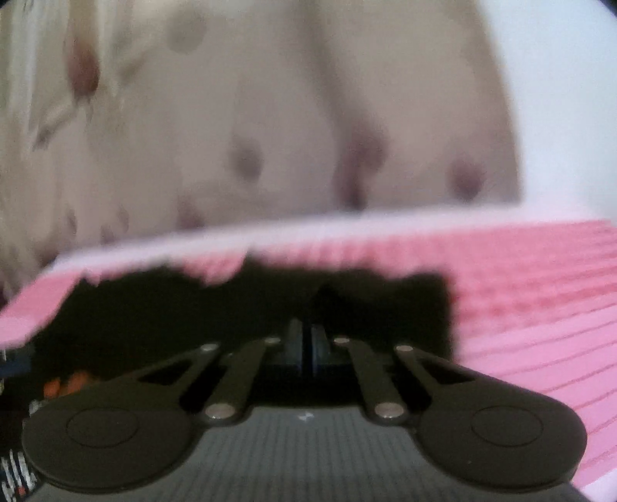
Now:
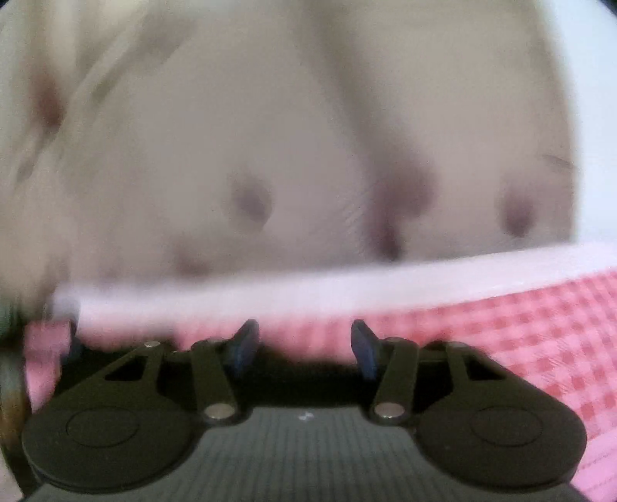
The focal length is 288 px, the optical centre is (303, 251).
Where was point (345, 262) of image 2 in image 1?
[321, 214]
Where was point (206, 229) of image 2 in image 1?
[209, 184]
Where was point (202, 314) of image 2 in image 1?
[199, 254]
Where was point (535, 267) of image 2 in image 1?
[481, 219]
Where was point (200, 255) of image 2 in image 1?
[201, 208]
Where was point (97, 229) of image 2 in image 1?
[111, 185]
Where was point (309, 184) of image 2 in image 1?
[296, 148]
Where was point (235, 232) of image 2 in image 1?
[233, 187]
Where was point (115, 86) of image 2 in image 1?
[147, 63]
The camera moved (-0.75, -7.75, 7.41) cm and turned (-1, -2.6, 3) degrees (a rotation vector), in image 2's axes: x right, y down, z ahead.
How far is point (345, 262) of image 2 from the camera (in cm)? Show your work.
Same point in image 1: (321, 214)
Lens distortion: small
Corrected for the turn = (321, 214) rotated by (1, 2.6, -3) degrees = (332, 207)
Shift in y = 207 - 262 = -55 px
Pixels from centre = 207 - 251 = -44 px
Depth = (focal length * move down - pixels from centre * move ahead) / shift = (288 * (-7.75) - (-44) * 7.41) / (-55) = (-2232 - (-326.04)) / (-55) = -1905.96 / (-55) = 34.7 cm
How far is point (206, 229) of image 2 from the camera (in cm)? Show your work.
Same point in image 1: (209, 184)
Lens distortion: too large to triangulate
Depth by eye ≈ 35.9 cm
